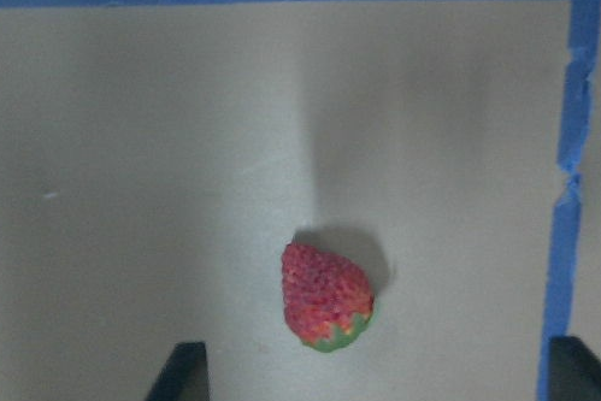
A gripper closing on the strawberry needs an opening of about 31 mm.
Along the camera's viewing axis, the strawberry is 185 mm out.
